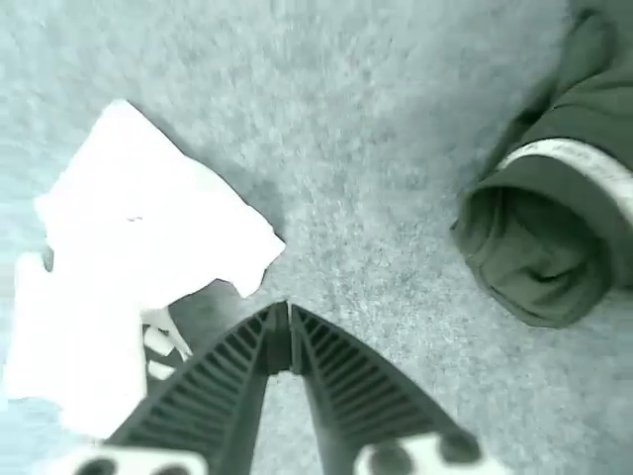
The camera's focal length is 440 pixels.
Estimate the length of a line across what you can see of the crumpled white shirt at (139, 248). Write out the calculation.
True size ≈ 18.5 cm
Endpoints: (19, 397), (206, 167)
Size in pixels = sqrt((206 - 19)^2 + (397 - 167)^2) = 296 px
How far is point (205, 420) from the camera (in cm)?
8.7
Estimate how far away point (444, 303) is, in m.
0.240
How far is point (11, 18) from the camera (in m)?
0.325
